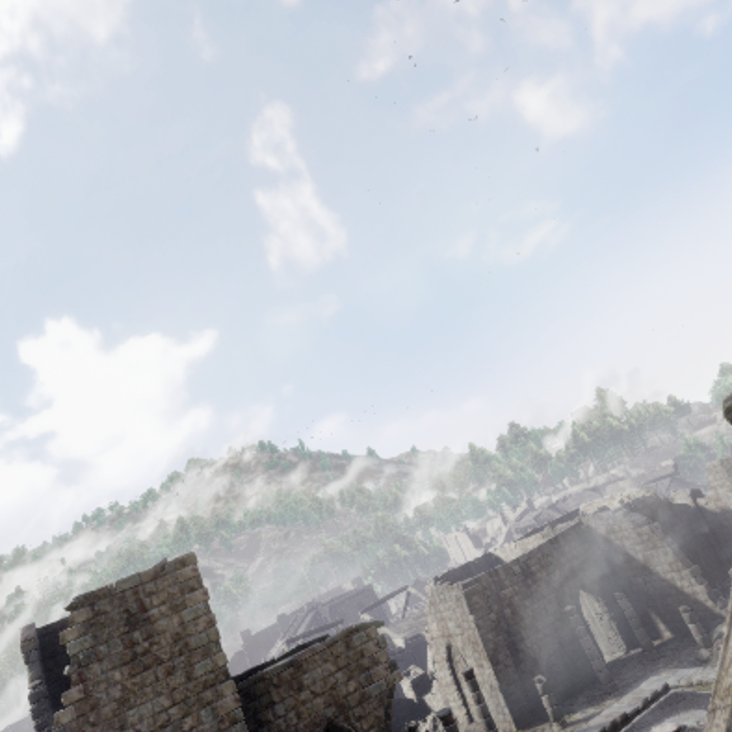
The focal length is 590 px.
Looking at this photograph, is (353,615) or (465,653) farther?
(353,615)

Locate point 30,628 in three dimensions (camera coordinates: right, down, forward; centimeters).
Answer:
(-1242, 962, 2203)

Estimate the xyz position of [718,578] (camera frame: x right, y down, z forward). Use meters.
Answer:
(22.25, 13.40, 40.63)

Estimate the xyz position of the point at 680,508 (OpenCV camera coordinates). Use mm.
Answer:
(20812, 9328, 41963)

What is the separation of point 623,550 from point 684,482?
44744mm

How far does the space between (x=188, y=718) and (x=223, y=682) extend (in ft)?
4.54

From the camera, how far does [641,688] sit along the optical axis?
28828 mm

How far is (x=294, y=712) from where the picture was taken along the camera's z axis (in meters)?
21.5

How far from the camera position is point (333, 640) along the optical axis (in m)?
22.8

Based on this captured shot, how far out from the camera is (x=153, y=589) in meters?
20.3

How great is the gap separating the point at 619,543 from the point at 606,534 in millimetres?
862

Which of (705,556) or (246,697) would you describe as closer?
(246,697)

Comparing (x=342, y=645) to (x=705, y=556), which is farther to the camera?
(x=705, y=556)

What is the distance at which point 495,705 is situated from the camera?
3179cm

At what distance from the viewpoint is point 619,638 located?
35726 mm

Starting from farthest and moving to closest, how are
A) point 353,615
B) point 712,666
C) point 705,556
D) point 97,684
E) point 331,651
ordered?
point 353,615 > point 705,556 > point 712,666 > point 331,651 > point 97,684

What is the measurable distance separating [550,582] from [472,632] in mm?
6078

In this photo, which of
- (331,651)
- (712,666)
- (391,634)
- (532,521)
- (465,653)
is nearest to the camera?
(331,651)

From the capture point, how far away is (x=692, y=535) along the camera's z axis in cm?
4130

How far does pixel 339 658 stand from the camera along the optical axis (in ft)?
74.5

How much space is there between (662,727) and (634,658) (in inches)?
839

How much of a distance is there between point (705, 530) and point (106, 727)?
38.2 meters

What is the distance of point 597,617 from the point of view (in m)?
36.6
